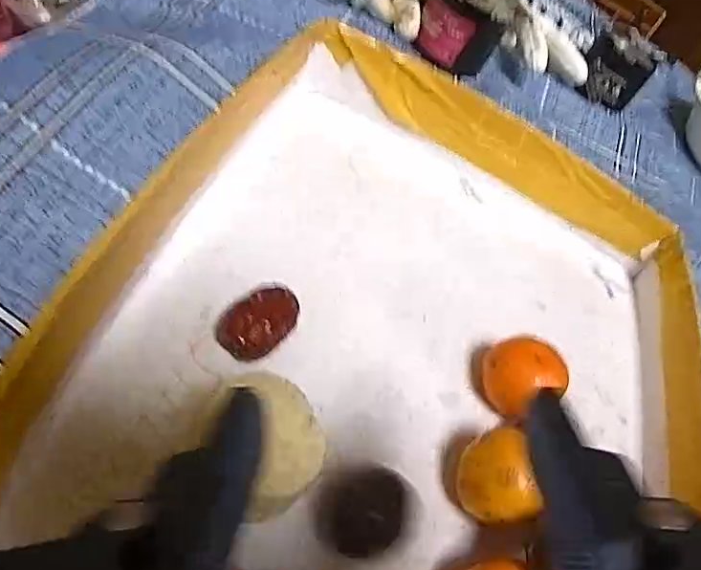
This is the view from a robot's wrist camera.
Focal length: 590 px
**In three-dimensional space, how far apart are the dark round fruit near x=366, y=513 and the point at x=230, y=339? Measure in centimetres. Reply in plain English.**
About 7.1 cm.

**Estimate depth: the point at x=355, y=98. Measure in centimetres. Reply in plain English.**
Estimated at 29.2 cm.

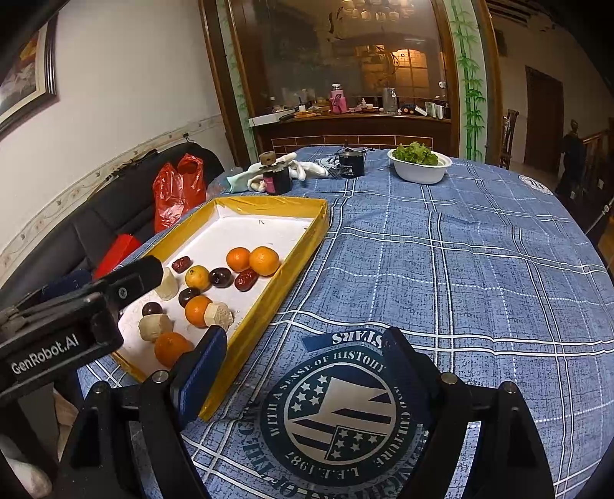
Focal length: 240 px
**In three-dimensional space, how far apart are the point at x=355, y=437 and the tray near x=303, y=246? Measure in centimetres. Reply in plain English.**
About 20.5 cm.

**Estimate depth: the point at x=220, y=87. Measure in centimetres. Reply in plain English.**
Estimated at 124.8 cm.

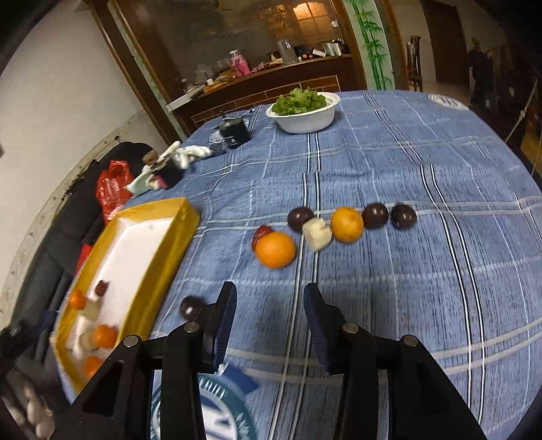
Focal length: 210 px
**In three-dimensional space, how far apart are the point at x=203, y=333 and the point at x=366, y=281? Measure in centimetres. Reply in plain English.**
About 13.9 cm.

**Estimate depth: the white block near x=316, y=234. Measure in centimetres. Reply in plain English.**
Estimated at 18.2 cm.

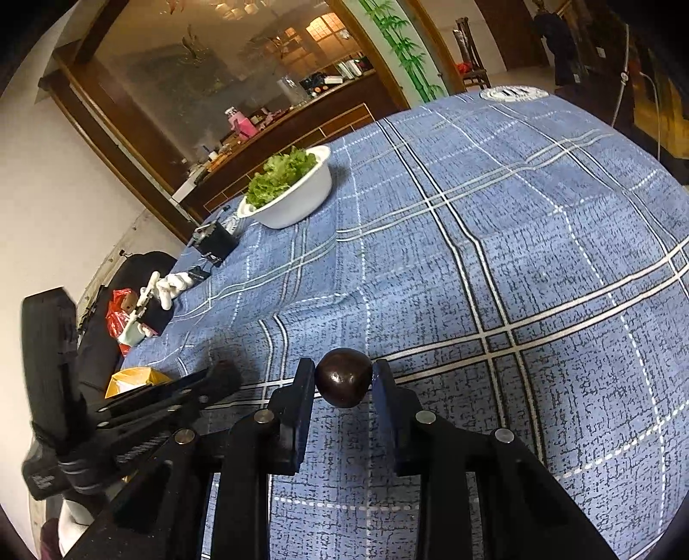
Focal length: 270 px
**In three-dimensional space, how far apart are the point at x=546, y=345 and the point at x=219, y=305? Measure in centimetres. Reply in plain English.**
About 32.7 cm.

**Estimate depth: the similar dark round fruit near x=345, y=379. Measure in centimetres. Reply in plain English.**
Estimated at 11.7 cm.

